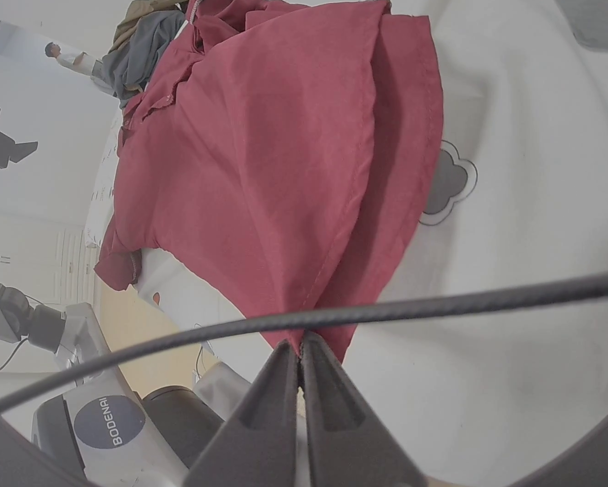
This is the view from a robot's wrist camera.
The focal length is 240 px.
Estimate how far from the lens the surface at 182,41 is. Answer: 0.295 metres.
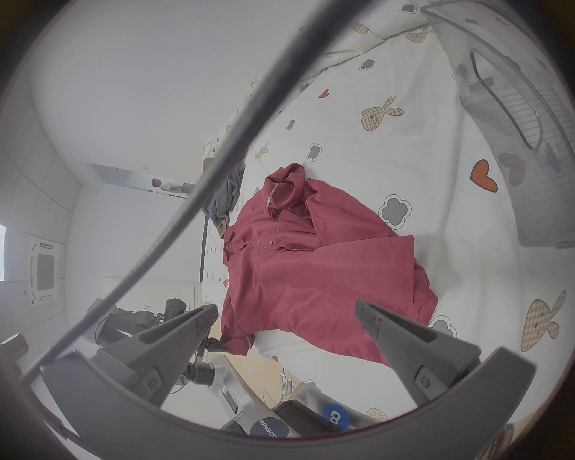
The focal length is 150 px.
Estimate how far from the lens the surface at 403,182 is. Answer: 0.182 metres.
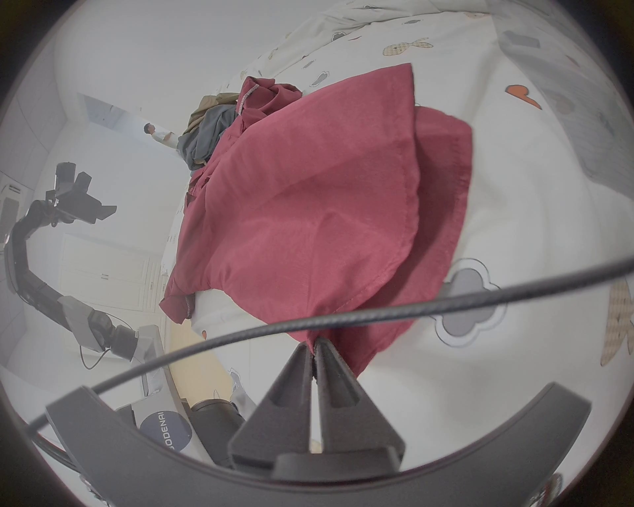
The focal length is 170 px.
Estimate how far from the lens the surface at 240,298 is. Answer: 0.179 metres.
